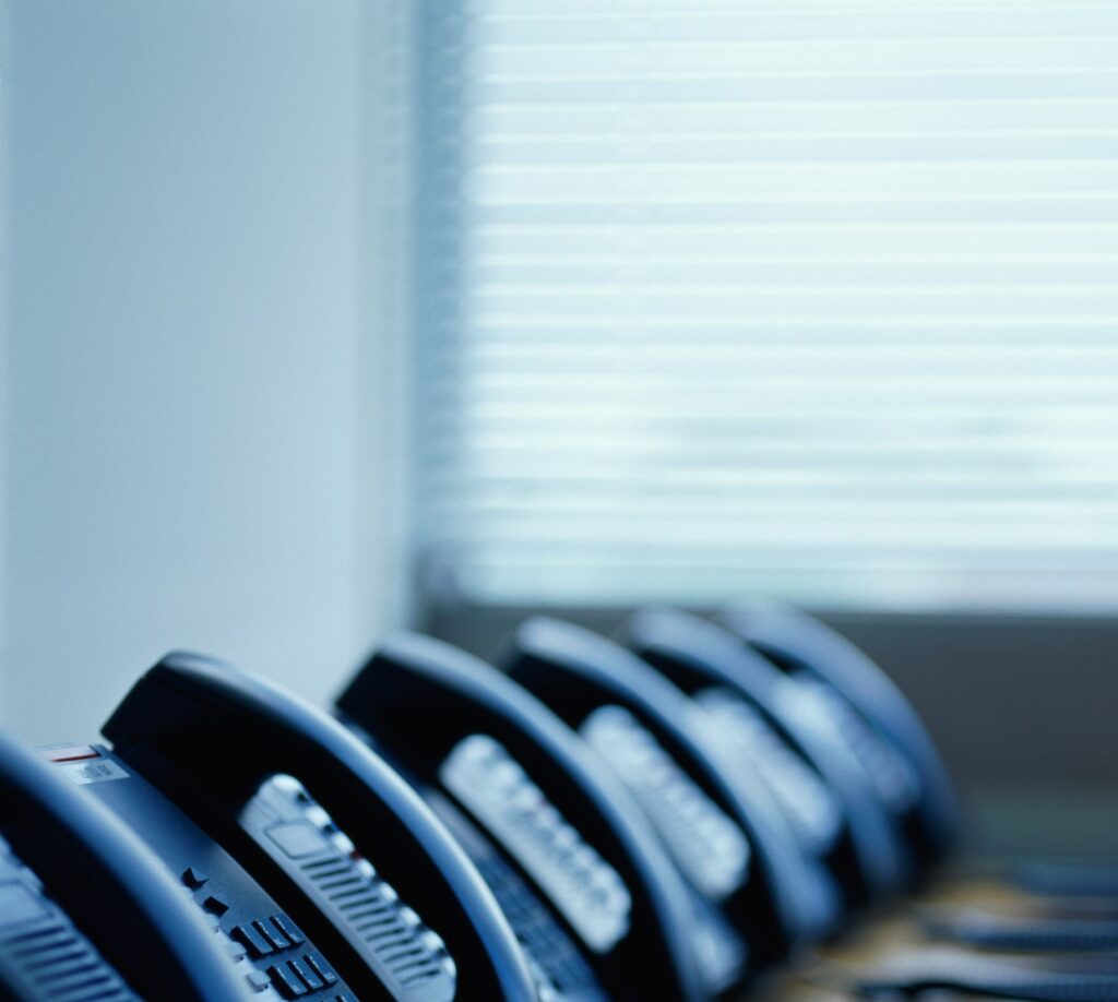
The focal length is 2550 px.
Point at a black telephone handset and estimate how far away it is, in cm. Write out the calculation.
Pixel: (679, 774)
Edges: (534, 620), (817, 935)
Size in the image = sqrt((817 - 534)^2 + (935 - 620)^2) = 423 px
Real size ≈ 19.6 cm
Distance from the camera = focal length * real size / size in the image = 2550 * 19.6 / 423 = 118.2 cm
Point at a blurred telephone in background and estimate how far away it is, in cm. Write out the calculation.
Pixel: (859, 718)
Edges: (763, 601), (953, 836)
Size in the image = sqrt((953 - 763)^2 + (836 - 601)^2) = 302 px
Real size ≈ 18.4 cm
Distance from the camera = focal length * real size / size in the image = 2550 * 18.4 / 302 = 155.4 cm
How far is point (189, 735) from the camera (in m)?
0.876
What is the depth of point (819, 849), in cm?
138.0
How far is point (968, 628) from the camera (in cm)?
168.7
